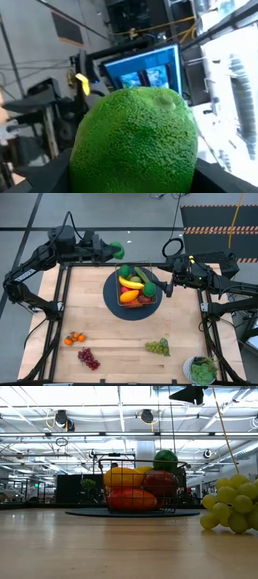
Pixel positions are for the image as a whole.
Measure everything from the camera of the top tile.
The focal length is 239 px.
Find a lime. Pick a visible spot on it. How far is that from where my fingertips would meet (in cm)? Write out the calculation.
Where the fingertips would meet: pixel (122, 158), depth ≈ 11.0 cm
Lime: pixel (131, 156), depth ≈ 7.8 cm
Forward = object depth − fingertip depth = 7.8 − 11.0 = -3.2 cm
Right of the fingertips ≈ 0.0 cm
Down from the fingertips ≈ -0.6 cm
Total distance = √(forward² + right² + down²) = √((-3.2)² + 0.0² + (-0.6)²) = 3.3 cm
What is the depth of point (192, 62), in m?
5.027
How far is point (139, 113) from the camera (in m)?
0.080
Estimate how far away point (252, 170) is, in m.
4.409
